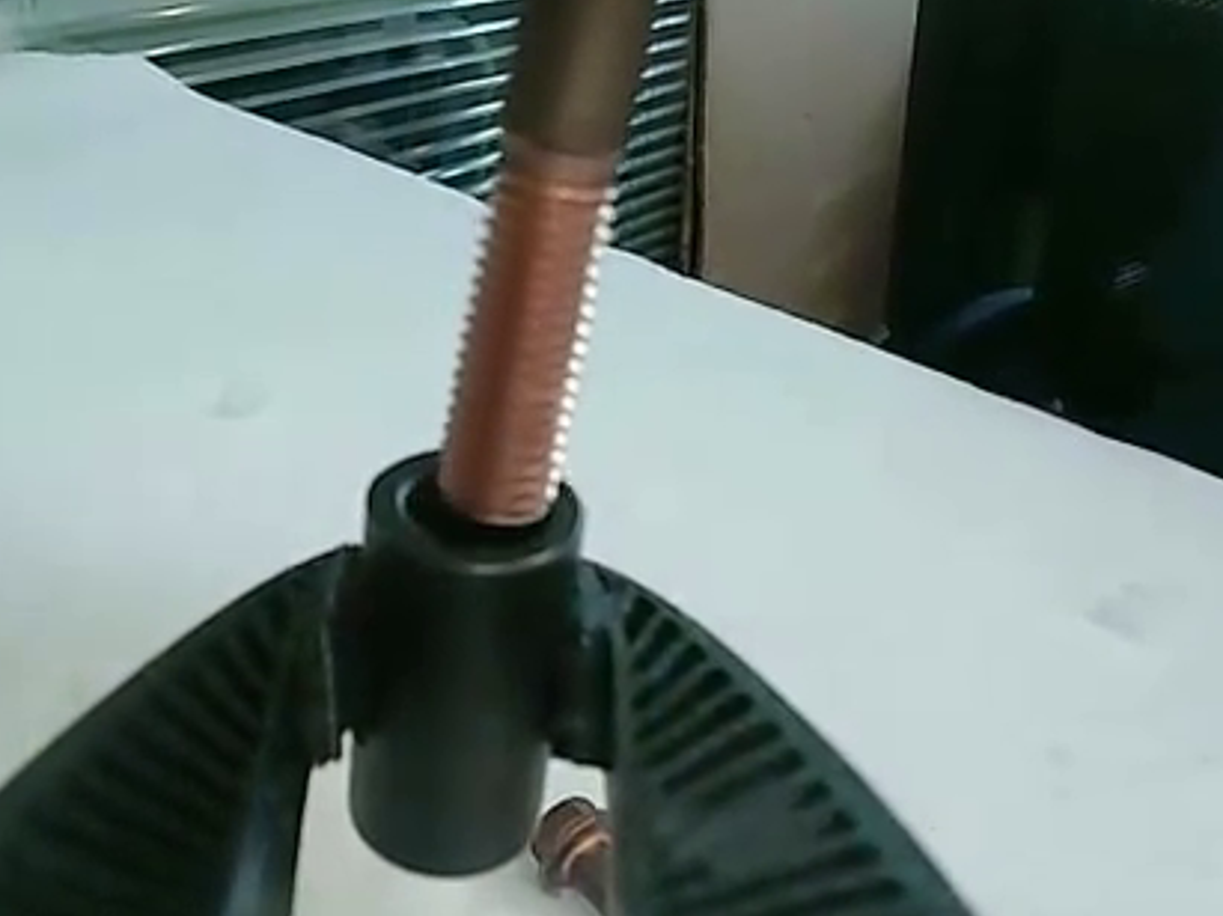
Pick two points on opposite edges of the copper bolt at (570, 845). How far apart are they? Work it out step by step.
Actual size ≈ 1.6 cm
Endpoints: (569, 888), (573, 799)
Apparent size = √((573 - 569)² + (888 - 799)²) = 89 px
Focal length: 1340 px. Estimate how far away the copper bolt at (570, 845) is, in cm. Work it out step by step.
Depth = focal length · actual size / apparent size = 1340 · 1.6 / 89 = 24.1 cm
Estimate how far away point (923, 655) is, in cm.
34.0
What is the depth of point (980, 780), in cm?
30.3
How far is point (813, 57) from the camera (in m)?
1.509
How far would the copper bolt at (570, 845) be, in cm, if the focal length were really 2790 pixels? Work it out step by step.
Depth = focal length · actual size / apparent size = 2790 · 1.6 / 89 = 50.2 cm
